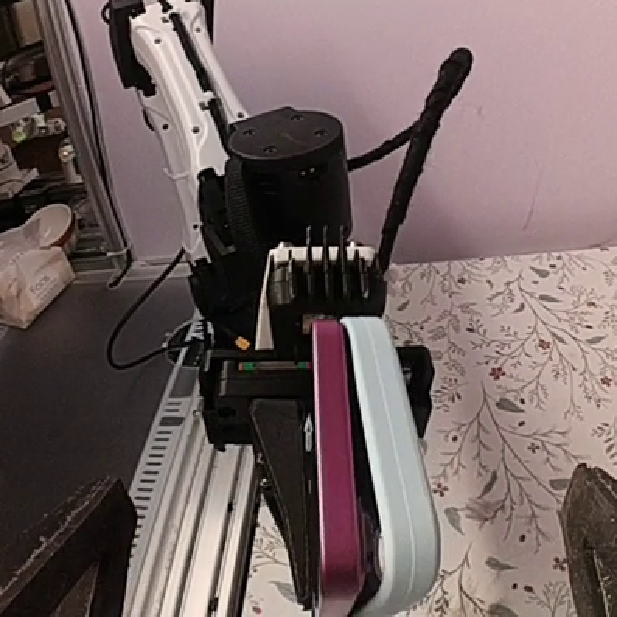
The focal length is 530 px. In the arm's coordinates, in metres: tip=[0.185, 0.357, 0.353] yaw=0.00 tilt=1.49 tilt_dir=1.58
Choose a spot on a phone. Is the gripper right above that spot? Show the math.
Phone: at (336, 468)
Where the gripper would land: (345, 511)
Gap right in the image ≈ -0.001 m
Gap up in the image ≈ 0.008 m
Image right, in the arm's axes = (cos(yaw), sin(yaw)) = (cos(0.00), sin(0.00)) = (1.000, 0.000)
Image up, in the arm's axes = (-sin(yaw), cos(yaw)) = (0.000, 1.000)
Move = gap right × image right + gap up × image up = -0.001 × (1.000, 0.000) + 0.008 × (0.000, 1.000) = (-0.001, 0.008) m
Goal = tip + move = (0.185, 0.357) + (-0.001, 0.008) = (0.184, 0.365) m
Distance to move = √((-0.001)² + 0.008²) = 0.008 m
Lined up (within 0.02 m)? 0.008 < 0.02, so yes
